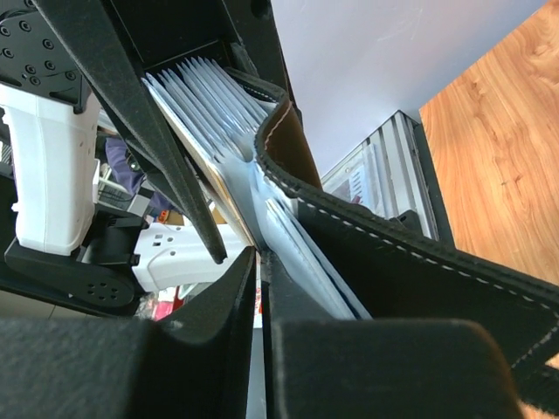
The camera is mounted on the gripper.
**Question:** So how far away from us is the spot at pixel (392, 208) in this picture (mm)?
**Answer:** 550

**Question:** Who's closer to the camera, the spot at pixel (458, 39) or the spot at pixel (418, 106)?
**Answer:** spot at pixel (458, 39)

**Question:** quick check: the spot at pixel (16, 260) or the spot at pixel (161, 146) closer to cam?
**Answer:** spot at pixel (161, 146)

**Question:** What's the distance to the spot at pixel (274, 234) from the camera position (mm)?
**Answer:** 102

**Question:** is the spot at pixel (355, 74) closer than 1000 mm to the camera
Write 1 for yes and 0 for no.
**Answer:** 1

